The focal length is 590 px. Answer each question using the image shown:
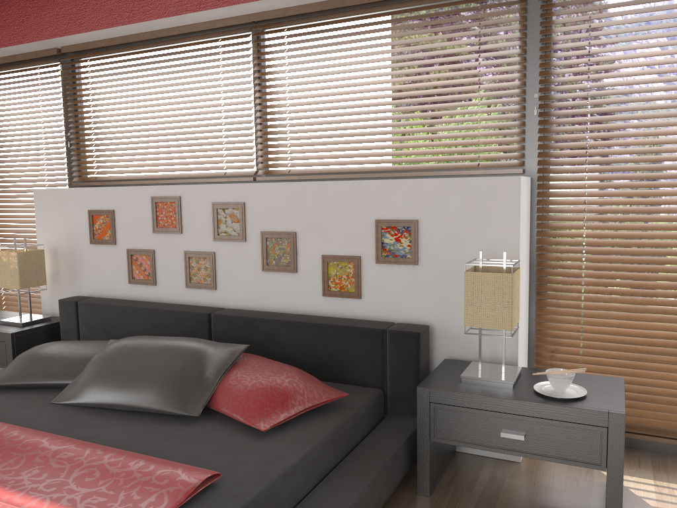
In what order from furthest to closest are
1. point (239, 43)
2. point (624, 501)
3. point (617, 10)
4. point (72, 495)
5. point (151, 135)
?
point (151, 135), point (239, 43), point (617, 10), point (624, 501), point (72, 495)

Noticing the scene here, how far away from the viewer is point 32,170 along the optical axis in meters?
3.99

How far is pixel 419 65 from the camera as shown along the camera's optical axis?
284 cm

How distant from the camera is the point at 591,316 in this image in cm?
256

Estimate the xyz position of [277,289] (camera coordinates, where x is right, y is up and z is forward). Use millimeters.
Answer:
(-305, -177, 2926)

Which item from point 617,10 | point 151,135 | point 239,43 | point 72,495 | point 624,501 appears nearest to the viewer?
point 72,495

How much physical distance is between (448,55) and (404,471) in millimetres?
1871

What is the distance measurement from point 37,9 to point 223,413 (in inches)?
113

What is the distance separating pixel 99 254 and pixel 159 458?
1.86 meters

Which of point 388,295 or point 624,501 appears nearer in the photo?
point 624,501

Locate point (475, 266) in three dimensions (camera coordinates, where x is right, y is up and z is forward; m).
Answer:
(0.55, -0.05, 2.36)

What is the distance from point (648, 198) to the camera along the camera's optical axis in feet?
8.15

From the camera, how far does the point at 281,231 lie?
287cm

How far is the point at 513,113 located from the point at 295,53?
1200 millimetres

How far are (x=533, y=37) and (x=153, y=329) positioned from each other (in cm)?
232

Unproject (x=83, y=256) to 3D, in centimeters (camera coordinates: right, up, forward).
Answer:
(-152, -2, 349)

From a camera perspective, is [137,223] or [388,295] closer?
[388,295]

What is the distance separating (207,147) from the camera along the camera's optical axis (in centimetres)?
338

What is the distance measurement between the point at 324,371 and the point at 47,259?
2055 mm

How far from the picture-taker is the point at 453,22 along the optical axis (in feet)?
9.04

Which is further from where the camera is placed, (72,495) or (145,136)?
(145,136)

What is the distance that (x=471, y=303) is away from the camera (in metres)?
2.21

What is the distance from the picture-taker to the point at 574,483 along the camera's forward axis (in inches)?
90.4
